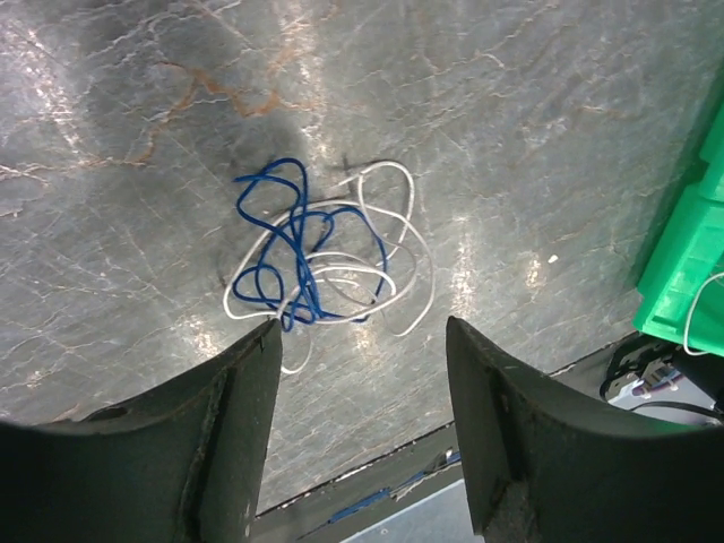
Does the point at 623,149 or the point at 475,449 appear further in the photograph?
the point at 623,149

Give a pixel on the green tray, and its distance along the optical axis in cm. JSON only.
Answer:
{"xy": [679, 277], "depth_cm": 30.7}

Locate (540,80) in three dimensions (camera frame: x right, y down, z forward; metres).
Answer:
(0.080, -0.089, 0.205)

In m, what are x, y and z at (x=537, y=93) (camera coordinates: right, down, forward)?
(0.080, -0.085, 0.209)

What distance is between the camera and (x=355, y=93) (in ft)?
0.569

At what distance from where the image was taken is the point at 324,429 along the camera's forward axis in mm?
306

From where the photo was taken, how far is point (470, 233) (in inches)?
9.75

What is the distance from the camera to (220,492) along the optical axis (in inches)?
3.42

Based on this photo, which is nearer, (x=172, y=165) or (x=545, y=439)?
(x=545, y=439)

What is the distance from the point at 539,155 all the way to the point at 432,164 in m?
0.066

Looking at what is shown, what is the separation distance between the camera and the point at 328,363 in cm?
26.5

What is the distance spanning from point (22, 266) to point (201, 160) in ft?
0.250

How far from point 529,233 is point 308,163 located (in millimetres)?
152

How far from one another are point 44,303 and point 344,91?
144 millimetres

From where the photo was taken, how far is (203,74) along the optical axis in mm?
148

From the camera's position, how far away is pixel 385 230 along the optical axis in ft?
0.728

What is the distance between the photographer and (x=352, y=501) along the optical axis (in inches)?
15.35

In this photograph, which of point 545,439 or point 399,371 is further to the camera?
point 399,371
